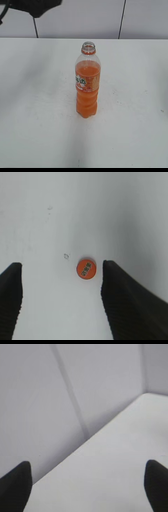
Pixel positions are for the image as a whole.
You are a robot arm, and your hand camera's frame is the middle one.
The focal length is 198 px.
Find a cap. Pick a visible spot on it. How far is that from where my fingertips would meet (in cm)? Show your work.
Where the fingertips would meet: at (62, 277), depth ≈ 12.1 cm
Cap: at (86, 268), depth ≈ 28.5 cm
Forward = object depth - fingertip depth = 28.5 - 12.1 = 16.4 cm
Right of the fingertips ≈ 3.3 cm
Down from the fingertips ≈ 2.2 cm
Straight-line distance = sqrt(forward^2 + right^2 + down^2) = sqrt(16.4^2 + 3.3^2 + 2.2^2) = 16.9 cm
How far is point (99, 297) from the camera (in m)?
0.289
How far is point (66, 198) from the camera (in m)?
0.316
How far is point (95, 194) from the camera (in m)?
0.310
